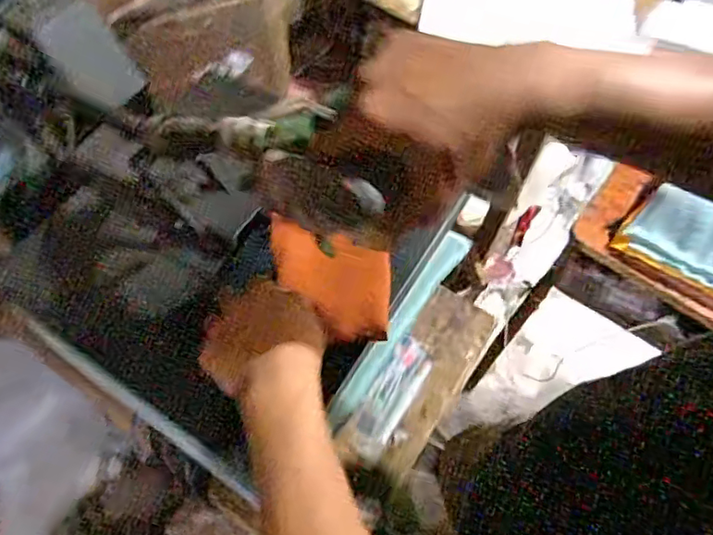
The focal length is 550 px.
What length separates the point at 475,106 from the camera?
310mm

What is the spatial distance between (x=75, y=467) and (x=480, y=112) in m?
1.63

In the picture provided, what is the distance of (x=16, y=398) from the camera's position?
148.2 cm

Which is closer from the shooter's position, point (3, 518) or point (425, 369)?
point (425, 369)

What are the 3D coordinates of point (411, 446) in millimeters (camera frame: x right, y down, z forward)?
(67, 220, 678)

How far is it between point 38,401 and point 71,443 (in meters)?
0.16

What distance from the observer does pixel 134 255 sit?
0.58 m

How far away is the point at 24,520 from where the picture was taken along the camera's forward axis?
4.450 feet

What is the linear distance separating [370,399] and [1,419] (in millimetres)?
1274

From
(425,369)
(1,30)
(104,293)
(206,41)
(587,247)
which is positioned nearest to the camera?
(104,293)

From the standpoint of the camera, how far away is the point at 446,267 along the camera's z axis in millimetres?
736

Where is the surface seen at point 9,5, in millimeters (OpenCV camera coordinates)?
(-733, -554, 1099)

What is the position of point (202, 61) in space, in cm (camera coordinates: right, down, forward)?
(-49.0, -65.2, 169.4)

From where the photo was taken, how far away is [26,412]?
58.68 inches

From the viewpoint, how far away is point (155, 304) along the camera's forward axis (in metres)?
0.58

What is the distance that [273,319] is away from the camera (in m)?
0.58

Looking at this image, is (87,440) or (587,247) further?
(87,440)

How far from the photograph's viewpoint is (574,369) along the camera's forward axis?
1.42 meters

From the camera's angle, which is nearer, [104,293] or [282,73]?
[104,293]

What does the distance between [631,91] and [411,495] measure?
1.653 ft

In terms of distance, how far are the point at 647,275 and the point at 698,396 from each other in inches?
18.26

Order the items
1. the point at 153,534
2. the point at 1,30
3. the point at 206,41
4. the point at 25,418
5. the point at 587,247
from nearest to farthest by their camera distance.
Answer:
the point at 587,247 < the point at 1,30 < the point at 153,534 < the point at 25,418 < the point at 206,41

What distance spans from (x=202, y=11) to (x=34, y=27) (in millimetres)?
568
